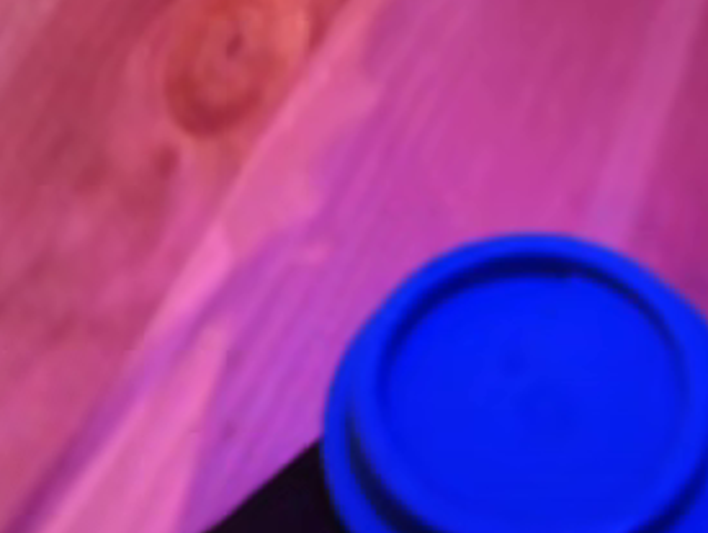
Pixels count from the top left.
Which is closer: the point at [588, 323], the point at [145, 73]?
The point at [588, 323]
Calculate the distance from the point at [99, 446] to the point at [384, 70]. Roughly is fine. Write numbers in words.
Sixty-six millimetres
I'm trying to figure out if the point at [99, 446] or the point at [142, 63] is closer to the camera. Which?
The point at [99, 446]
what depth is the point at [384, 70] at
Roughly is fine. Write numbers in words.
One hundred seventy millimetres
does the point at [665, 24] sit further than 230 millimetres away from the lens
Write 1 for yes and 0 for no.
0
